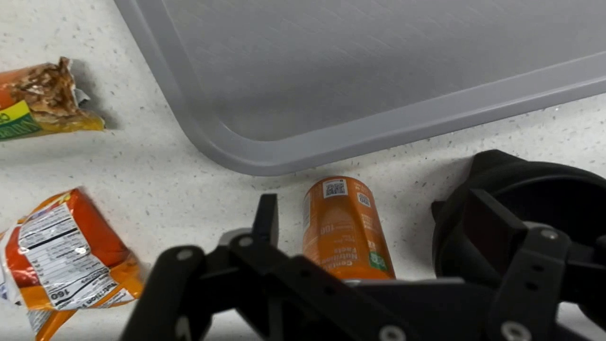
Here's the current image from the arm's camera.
Between the surface at (x=172, y=30) and the surface at (x=562, y=151), the one that comes first in depth is the surface at (x=172, y=30).
The z-distance from the camera to the crumpled snack packet located at (x=71, y=255) is 26.6 centimetres.
The direct distance between the crumpled snack packet located at (x=71, y=255) and the surface at (x=322, y=130) works out to 21.6 centimetres.
The camera is separated from the surface at (x=120, y=45) by 22.0 centimetres.
The surface at (x=322, y=130) appears at a camera distance of 24.6 centimetres.
The distance between the lens and the surface at (x=137, y=88) is 23.4 centimetres.
From the look of it, the surface at (x=435, y=142) is 25.4 centimetres from the camera.
